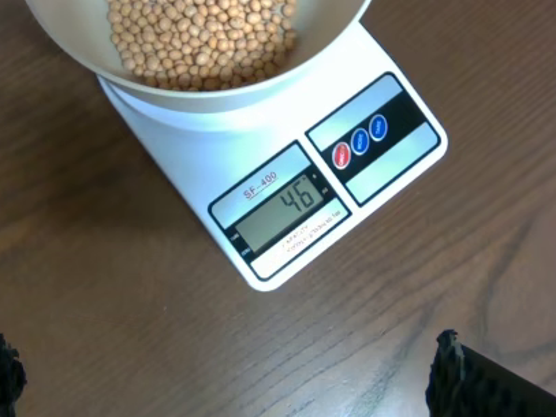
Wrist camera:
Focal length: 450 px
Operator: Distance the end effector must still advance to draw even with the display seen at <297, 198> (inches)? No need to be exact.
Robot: Approx. 7 in.
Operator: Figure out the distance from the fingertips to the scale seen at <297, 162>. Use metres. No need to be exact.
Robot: 0.18 m from the fingertips.
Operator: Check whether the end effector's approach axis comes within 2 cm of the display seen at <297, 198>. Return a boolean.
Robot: false
